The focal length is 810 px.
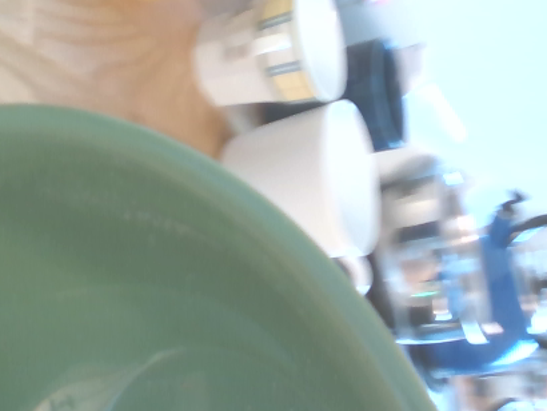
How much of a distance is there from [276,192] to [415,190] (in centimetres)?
28.2

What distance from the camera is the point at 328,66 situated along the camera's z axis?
1.686 ft

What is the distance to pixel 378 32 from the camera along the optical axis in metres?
0.67

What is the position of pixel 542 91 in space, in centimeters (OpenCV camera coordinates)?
(23.8, -10.2, 73.2)

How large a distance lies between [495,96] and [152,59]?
39.3 centimetres

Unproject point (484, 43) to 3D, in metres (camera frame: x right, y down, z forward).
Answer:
(0.175, -0.134, 0.678)

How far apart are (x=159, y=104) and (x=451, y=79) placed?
0.35 m

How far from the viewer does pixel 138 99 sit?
0.44 meters

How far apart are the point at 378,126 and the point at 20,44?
295mm

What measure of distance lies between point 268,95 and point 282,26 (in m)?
0.05

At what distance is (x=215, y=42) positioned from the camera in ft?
1.62

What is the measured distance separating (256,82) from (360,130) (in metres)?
0.09

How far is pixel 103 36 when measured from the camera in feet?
1.36

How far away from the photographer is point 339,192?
0.51 m

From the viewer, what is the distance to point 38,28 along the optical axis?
365mm

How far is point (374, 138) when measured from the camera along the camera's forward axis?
1.935 feet

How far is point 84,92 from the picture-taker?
393 mm

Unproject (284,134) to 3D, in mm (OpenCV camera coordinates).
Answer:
(7, -44, 499)
